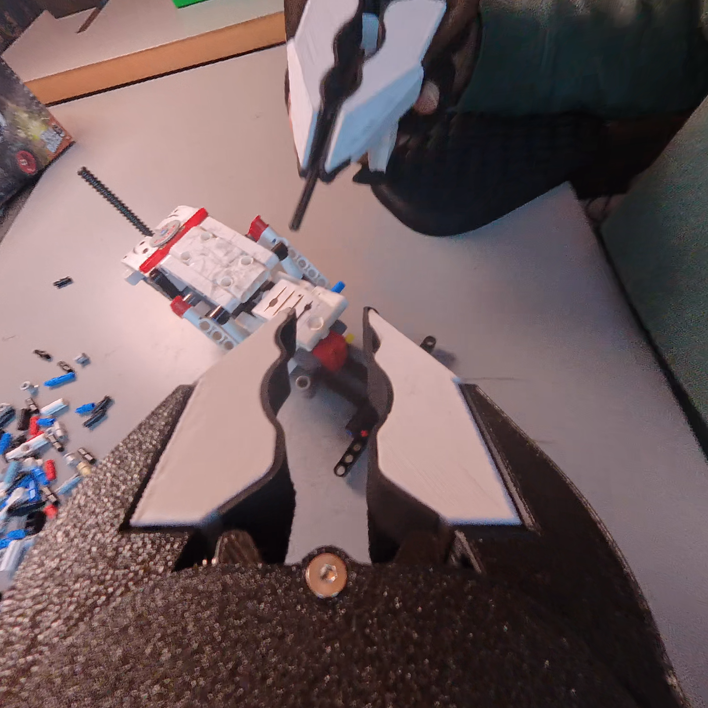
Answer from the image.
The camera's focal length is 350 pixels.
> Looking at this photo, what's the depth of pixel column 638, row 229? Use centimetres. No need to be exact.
Looks like 22 centimetres.
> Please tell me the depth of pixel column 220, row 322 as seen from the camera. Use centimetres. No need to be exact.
Around 18 centimetres.
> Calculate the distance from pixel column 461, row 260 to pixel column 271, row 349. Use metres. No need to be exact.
0.20 metres or so.
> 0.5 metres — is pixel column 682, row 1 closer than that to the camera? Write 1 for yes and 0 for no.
1
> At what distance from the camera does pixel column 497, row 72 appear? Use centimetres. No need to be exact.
Maybe 26 centimetres.
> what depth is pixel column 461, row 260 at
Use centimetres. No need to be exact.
Approximately 27 centimetres.
